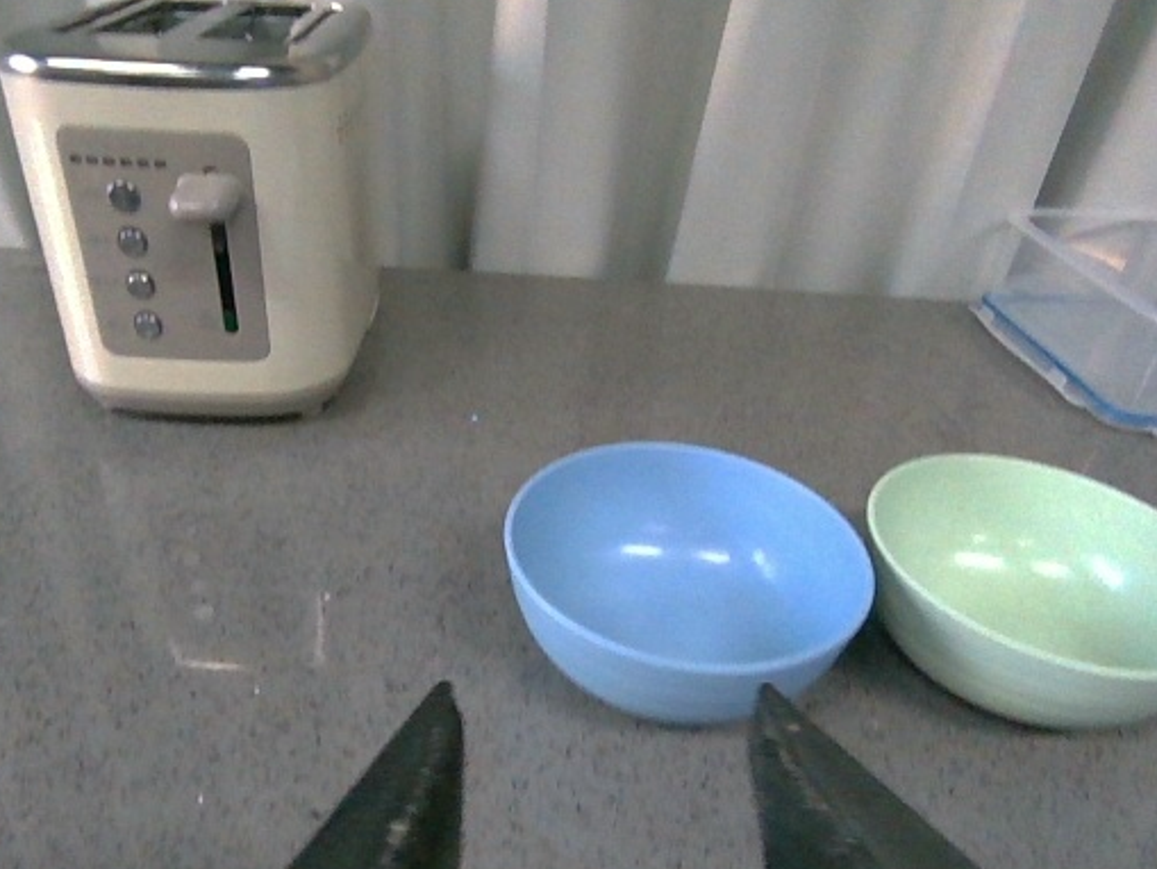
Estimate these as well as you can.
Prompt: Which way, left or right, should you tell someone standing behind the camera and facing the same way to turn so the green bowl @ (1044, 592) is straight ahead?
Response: right

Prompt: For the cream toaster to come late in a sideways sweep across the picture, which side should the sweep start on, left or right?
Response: right

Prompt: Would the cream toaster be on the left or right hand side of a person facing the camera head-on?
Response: right

